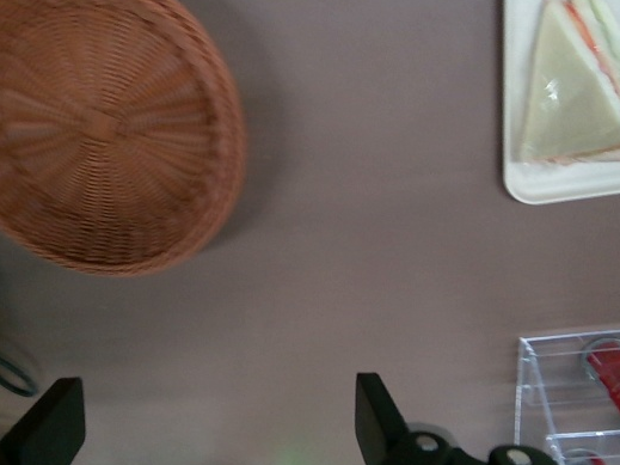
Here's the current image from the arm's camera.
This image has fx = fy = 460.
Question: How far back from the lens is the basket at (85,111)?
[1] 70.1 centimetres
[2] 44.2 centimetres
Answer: 2

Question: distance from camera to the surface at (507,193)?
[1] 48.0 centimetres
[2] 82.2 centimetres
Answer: 1

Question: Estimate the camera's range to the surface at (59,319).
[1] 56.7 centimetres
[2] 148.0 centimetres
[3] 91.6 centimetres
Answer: 1

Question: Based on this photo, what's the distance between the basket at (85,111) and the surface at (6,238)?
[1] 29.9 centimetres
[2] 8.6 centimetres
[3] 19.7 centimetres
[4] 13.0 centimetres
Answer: 3

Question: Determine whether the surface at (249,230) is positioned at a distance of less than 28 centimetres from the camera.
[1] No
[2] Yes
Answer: 1

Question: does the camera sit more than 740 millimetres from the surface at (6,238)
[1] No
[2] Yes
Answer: 1

